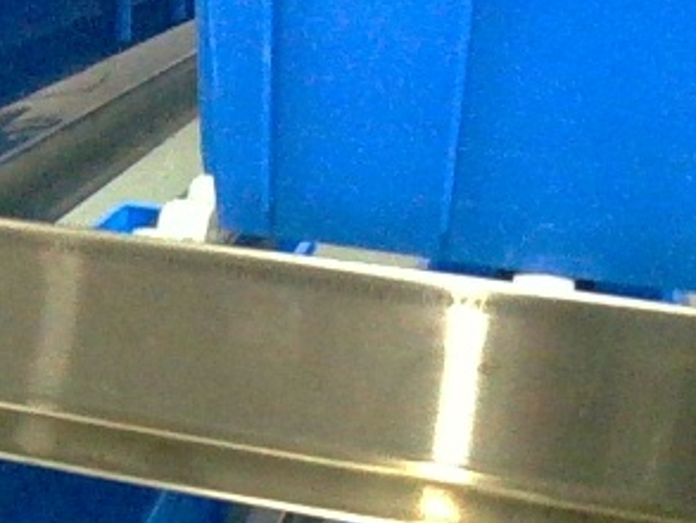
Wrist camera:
I want to know how far pixel (381, 360) is from the camera.
A: 48.6 centimeters
B: 29.7 centimeters
C: 11.1 centimeters
D: 18.2 centimeters
B
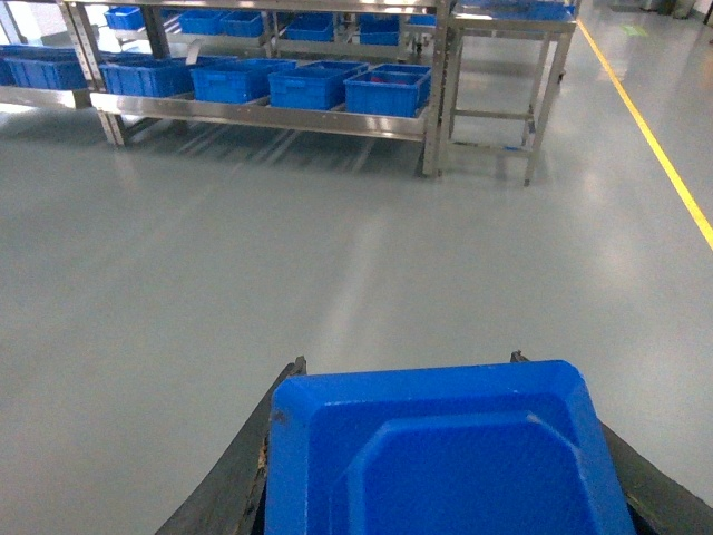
I want to know how far pixel (49, 74) is from the camera.
A: 144.7 centimeters
B: 245.3 centimeters
B
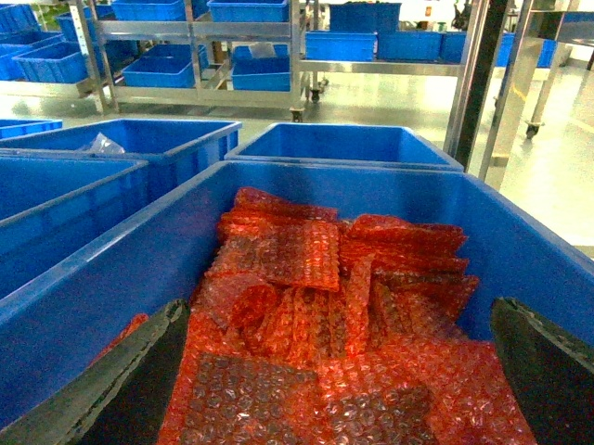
I want to know how far pixel (478, 53) is from the camera.
A: 70.4 centimeters
B: 104.3 centimeters
A
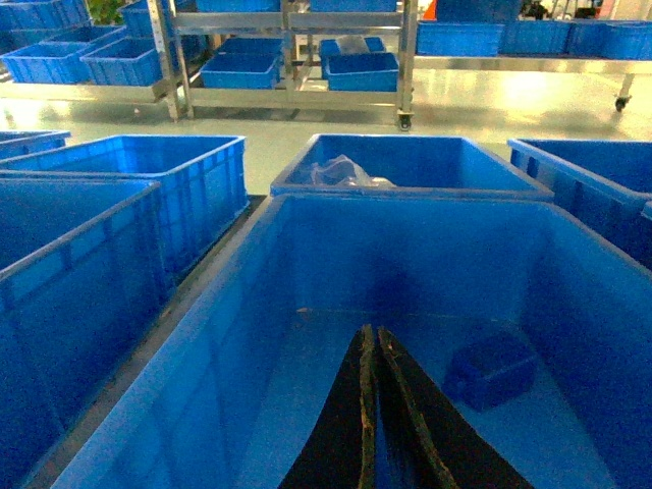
I want to know how far pixel (611, 303) is from the camera.
A: 9.5 centimeters
B: 22.1 centimeters
C: 14.5 centimeters
D: 33.7 centimeters
D
